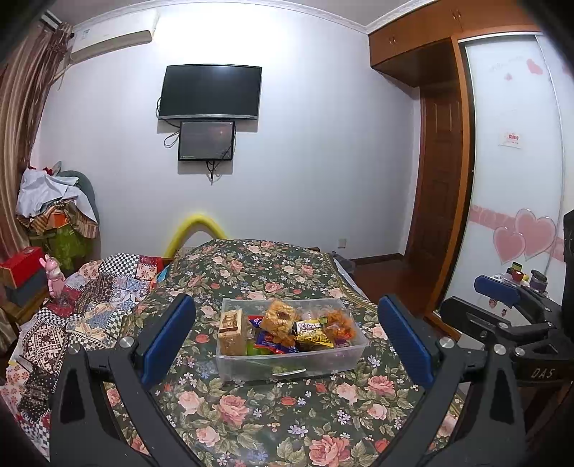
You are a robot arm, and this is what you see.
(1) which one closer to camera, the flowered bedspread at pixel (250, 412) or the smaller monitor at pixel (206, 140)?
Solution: flowered bedspread
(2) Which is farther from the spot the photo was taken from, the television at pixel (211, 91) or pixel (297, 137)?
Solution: pixel (297, 137)
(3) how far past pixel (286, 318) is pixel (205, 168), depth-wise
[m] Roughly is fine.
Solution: 1.1
